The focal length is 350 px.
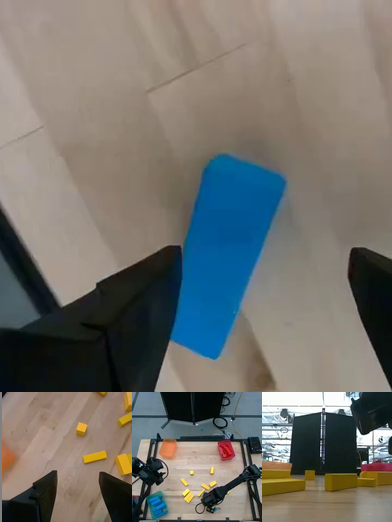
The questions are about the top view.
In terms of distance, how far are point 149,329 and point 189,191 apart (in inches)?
2.18

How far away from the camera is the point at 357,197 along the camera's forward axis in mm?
101

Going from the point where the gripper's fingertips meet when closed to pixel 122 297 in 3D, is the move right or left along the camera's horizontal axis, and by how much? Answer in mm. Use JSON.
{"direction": "left", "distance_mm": 37}

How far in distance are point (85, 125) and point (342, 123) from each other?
0.286 ft

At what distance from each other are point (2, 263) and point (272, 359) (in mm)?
130

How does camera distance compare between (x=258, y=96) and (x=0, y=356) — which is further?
(x=258, y=96)

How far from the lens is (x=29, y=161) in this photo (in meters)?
0.146

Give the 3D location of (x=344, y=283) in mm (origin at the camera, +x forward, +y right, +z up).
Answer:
(112, 50, -29)

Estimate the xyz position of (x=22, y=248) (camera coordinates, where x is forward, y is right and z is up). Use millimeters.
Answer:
(167, -77, -24)

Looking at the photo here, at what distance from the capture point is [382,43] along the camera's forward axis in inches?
3.34

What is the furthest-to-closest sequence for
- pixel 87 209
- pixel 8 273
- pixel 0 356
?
1. pixel 8 273
2. pixel 87 209
3. pixel 0 356

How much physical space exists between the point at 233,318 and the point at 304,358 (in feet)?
0.116

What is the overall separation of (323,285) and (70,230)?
102 millimetres

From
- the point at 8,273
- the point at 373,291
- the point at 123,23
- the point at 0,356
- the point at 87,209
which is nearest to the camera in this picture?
the point at 0,356

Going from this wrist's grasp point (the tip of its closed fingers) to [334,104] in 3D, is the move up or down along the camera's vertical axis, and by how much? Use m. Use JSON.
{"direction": "up", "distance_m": 0.045}

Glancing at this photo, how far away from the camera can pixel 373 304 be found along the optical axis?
0.086 m

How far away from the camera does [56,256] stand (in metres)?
0.161

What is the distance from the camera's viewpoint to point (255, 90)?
10.2 cm

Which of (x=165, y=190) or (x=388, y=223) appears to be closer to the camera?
(x=388, y=223)

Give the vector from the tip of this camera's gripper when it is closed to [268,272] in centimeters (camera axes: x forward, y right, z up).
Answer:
(1.5, 0.2, -0.8)

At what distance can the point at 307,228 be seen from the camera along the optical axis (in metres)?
0.111

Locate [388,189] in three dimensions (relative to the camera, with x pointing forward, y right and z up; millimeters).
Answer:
(97, 56, 2)

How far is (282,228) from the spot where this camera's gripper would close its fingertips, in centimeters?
1.2

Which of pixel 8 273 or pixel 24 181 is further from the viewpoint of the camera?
pixel 8 273

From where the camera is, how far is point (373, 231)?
0.337 ft

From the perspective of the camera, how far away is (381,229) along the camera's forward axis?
0.101 meters

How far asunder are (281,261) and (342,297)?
2.4 centimetres
